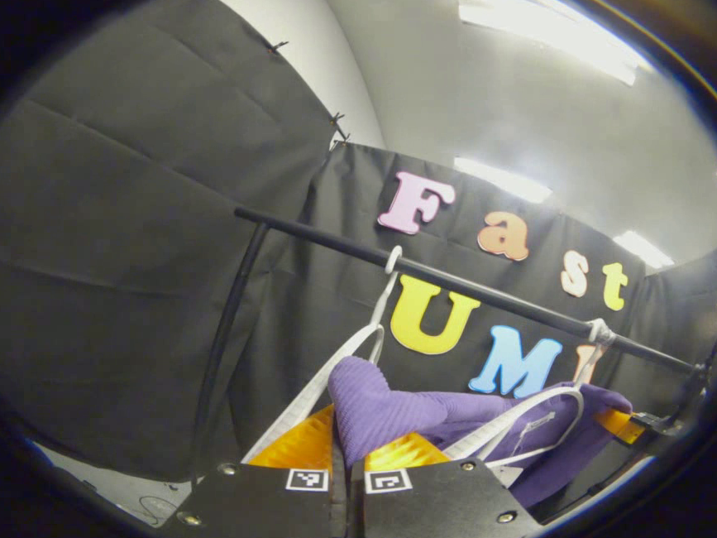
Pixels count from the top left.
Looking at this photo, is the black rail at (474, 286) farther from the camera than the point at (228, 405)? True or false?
false
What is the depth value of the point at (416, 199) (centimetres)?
~118.7 cm
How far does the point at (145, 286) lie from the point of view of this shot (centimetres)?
~60.8 cm
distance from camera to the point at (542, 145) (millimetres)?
~2085 mm
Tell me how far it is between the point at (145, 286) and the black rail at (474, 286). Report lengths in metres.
~0.845 m
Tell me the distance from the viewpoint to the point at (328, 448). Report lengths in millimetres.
~86 mm
